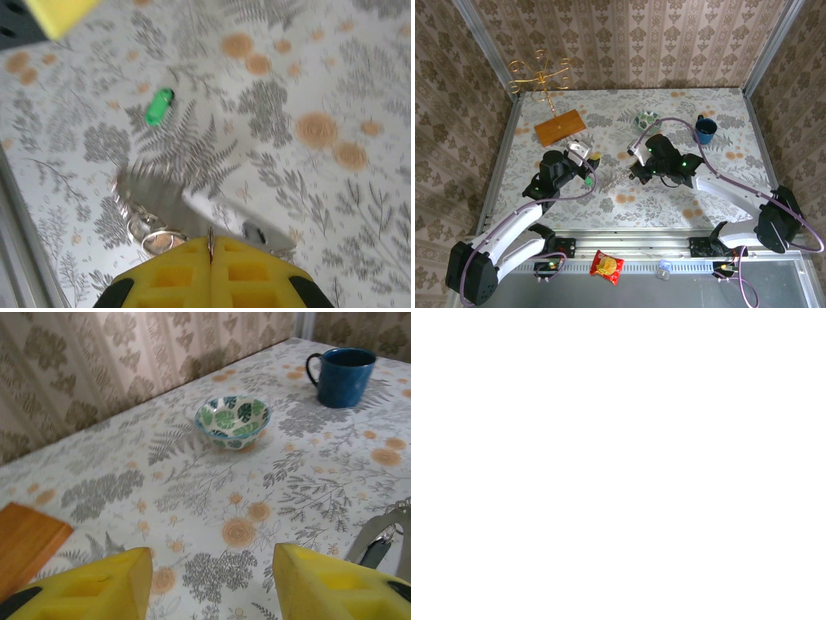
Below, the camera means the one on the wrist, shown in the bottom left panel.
The blue mug at (343, 376) — how wide is it in reality? 0.111 m
Which object has the greater depth, the blue mug at (343, 376) or the wooden board at (25, 543)? The blue mug
How far apart are the blue mug at (343, 376) and the patterned bowl at (232, 421) in real space, point to point? 0.207 m
Give the depth of the patterned bowl at (232, 421) relative to the camera. 0.461 m
